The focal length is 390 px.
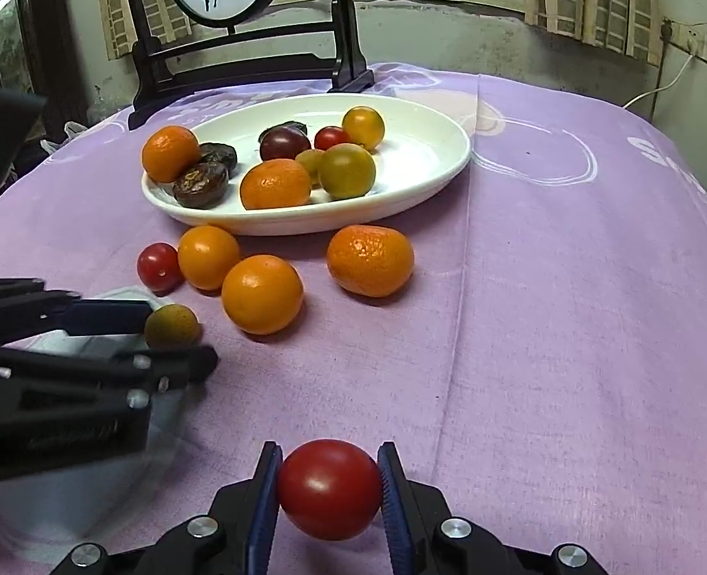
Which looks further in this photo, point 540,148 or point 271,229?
point 540,148

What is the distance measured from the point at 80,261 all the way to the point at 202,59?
120.6cm

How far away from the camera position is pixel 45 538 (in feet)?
0.340

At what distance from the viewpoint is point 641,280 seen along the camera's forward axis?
197 mm

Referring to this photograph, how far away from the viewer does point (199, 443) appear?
144 mm

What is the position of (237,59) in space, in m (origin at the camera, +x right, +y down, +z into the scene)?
(-0.358, -0.767, 1.099)

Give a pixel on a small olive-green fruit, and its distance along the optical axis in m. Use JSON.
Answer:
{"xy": [172, 326], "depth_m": 0.171}

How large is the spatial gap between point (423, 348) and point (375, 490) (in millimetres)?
85

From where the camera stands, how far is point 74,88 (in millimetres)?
1194

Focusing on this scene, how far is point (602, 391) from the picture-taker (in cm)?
14.7

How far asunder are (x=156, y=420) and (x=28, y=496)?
3.21 inches

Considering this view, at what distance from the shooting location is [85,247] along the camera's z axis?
0.265 metres

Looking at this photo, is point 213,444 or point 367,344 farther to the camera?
point 367,344

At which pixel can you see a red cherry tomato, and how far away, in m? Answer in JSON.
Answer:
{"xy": [329, 489], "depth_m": 0.091}

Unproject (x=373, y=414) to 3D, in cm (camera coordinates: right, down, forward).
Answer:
(0.8, 5.0, 15.1)

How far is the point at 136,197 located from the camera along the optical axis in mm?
315

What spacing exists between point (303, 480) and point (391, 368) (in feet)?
0.265

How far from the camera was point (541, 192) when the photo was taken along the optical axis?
0.873 ft

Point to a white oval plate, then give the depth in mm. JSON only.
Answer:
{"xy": [430, 154], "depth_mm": 303}

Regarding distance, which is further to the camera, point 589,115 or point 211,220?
point 589,115
